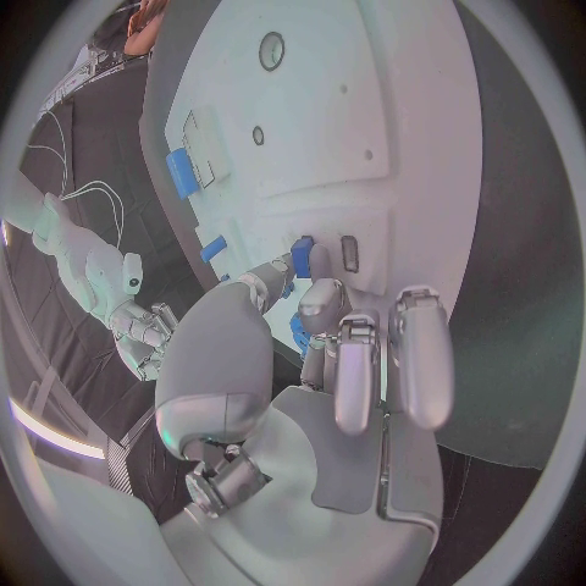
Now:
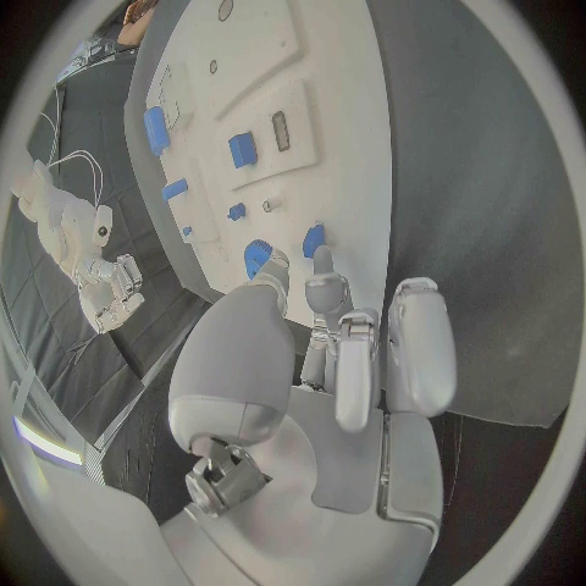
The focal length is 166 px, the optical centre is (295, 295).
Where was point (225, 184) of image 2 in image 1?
[272, 260]
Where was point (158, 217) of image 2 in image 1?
[184, 239]
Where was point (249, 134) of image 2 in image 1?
[309, 239]
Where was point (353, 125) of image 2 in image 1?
[425, 276]
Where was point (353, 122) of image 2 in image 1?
[426, 274]
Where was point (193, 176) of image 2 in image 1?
[232, 235]
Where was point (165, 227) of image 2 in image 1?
[193, 250]
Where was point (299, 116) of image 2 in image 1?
[374, 253]
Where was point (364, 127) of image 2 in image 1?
[434, 282]
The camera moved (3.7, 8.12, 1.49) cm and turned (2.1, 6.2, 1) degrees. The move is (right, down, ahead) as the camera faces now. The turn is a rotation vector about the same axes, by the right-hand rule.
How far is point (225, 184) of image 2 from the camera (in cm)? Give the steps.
Match in image 1: (272, 260)
Lens distortion: too large to triangulate
Estimated depth ≈ 17.3 cm
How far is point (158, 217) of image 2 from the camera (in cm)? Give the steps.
Match in image 1: (184, 239)
Lens distortion: too large to triangulate
Estimated depth ≈ 42.5 cm
